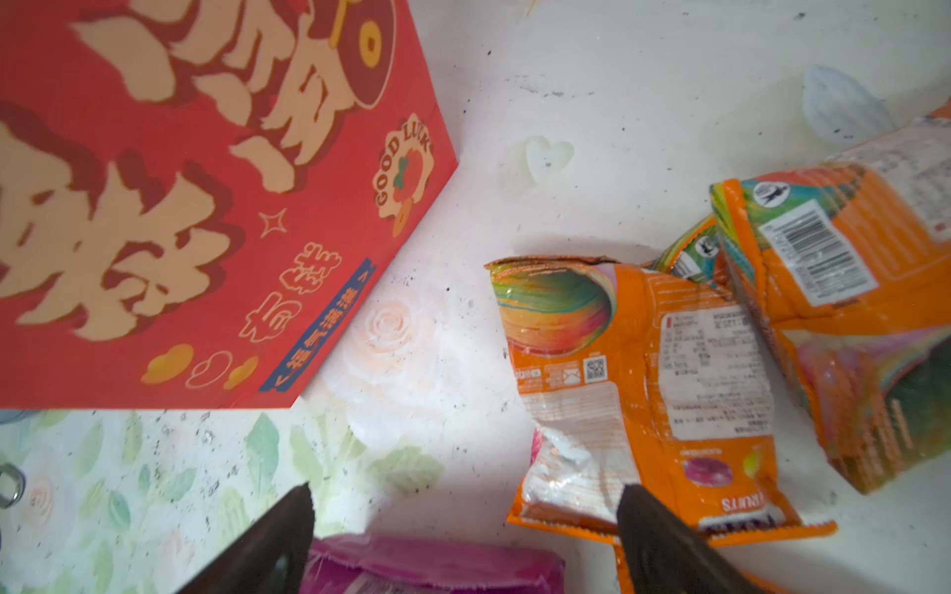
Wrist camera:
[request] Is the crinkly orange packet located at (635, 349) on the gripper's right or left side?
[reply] right
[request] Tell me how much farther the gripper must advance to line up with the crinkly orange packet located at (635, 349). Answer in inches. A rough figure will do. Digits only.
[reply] 3
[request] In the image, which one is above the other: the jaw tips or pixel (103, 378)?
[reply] pixel (103, 378)
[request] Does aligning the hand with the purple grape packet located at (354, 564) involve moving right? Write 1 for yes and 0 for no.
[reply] 0
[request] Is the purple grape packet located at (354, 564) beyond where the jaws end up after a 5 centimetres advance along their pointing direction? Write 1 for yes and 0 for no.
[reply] 0
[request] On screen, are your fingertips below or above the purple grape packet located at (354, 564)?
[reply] above
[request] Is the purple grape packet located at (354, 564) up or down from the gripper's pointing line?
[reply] down
